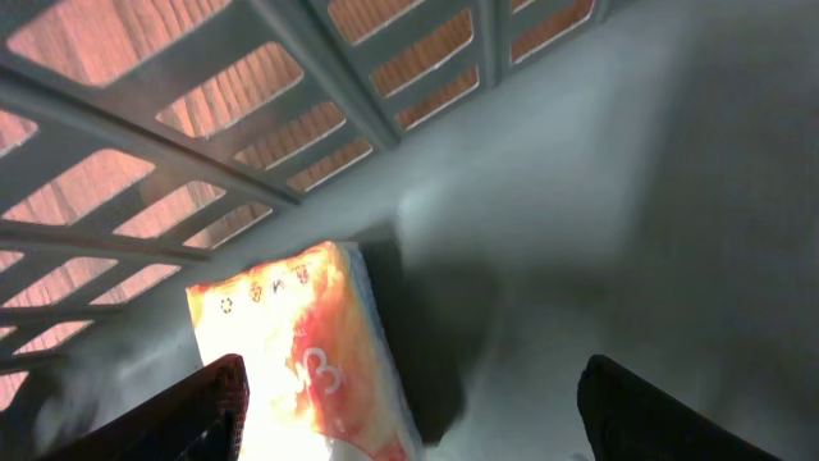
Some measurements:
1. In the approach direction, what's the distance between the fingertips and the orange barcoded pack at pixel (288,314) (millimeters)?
23 mm
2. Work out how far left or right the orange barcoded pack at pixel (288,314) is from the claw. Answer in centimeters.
Left 3.3 cm
